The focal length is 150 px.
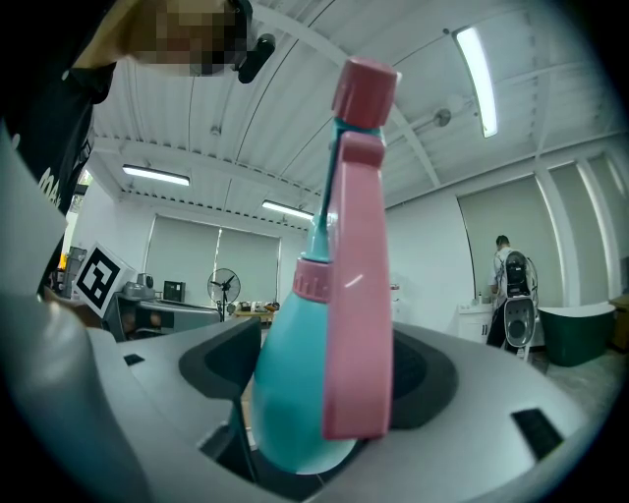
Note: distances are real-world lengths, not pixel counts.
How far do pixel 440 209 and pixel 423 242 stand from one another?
2.118ft

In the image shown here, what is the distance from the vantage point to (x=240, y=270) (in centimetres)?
368.4

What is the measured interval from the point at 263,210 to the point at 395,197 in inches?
116.36

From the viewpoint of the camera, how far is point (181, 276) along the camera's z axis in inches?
110.32

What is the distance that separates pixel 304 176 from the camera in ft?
7.480

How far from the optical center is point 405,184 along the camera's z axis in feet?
7.525

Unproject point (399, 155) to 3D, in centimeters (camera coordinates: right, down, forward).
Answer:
(116.7, -131.1, 170.2)

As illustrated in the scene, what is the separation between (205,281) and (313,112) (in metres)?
3.969

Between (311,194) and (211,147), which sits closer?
(211,147)

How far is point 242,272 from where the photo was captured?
12.138 feet

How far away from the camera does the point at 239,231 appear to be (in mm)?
3833

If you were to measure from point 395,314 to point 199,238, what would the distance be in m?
4.608

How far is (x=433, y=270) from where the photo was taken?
2065 millimetres

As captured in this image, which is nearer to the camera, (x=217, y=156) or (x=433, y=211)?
(x=217, y=156)

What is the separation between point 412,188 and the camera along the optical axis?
230.5 centimetres

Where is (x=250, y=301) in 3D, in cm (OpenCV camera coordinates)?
(-174.7, 137.3, 366.3)

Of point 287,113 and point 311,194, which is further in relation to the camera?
point 311,194

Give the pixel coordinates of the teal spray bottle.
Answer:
(291, 392)
